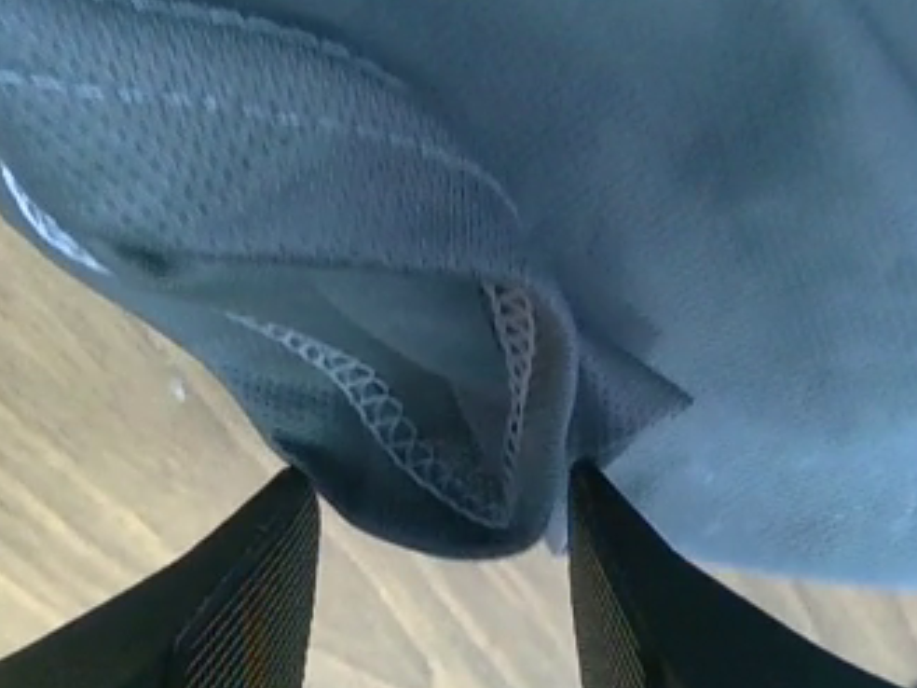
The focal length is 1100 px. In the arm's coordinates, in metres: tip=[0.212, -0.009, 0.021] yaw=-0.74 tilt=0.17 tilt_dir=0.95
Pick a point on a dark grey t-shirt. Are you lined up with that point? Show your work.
Dark grey t-shirt: pixel (798, 99)
Going straight down, the gripper lands at: (435, 489)
Offset right in the image ≈ 0.042 m
Offset up in the image ≈ 0.053 m
Image right, in the arm's axes = (cos(yaw), sin(yaw)) = (cos(-0.74), sin(-0.74)) = (0.738, -0.674)
Image up, in the arm's axes = (-sin(yaw), cos(yaw)) = (0.674, 0.738)
Move = offset right · image right + offset up · image up = 0.042 · (0.738, -0.674) + 0.053 · (0.674, 0.738) = (0.067, 0.011) m
Target = tip + move = (0.212, -0.009) + (0.067, 0.011) = (0.279, 0.002) m
Length of the move = √(0.067² + 0.011²) = 0.068 m
Lined up (within 0.02 m)? 0.068 ≥ 0.02, so no
